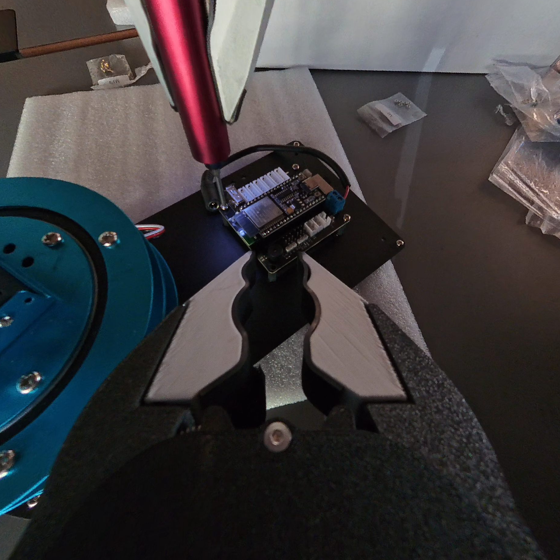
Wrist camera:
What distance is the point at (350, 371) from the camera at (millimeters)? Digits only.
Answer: 70
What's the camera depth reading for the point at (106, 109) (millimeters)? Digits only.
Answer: 233
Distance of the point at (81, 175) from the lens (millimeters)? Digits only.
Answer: 203
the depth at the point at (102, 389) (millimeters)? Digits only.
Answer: 65
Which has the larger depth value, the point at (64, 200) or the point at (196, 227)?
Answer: point at (196, 227)
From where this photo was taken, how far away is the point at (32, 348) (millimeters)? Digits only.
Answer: 79
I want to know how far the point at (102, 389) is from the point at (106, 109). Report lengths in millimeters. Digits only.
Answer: 281
